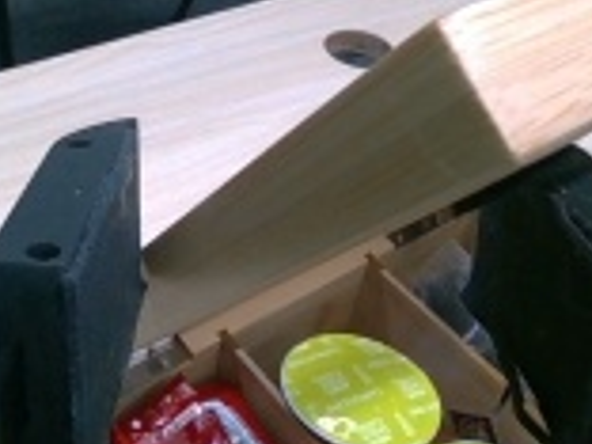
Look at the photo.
range to pixel 149,180: 45 centimeters
shallower of pixel 191,184 and pixel 43,17: Pixel 191,184
camera range to pixel 146,24: 174 centimeters
viewer distance to pixel 381,9: 63 centimeters
lens-to-pixel 180,347 distance: 28 centimeters
